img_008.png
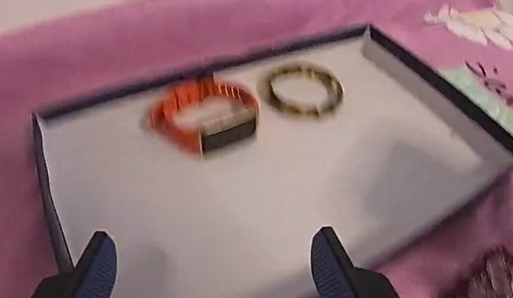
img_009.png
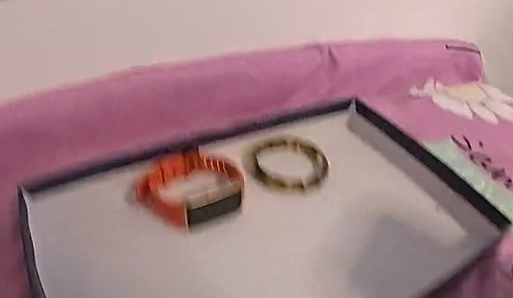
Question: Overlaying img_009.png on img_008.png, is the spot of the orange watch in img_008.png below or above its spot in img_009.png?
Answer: above

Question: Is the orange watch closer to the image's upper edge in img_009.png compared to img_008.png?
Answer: no

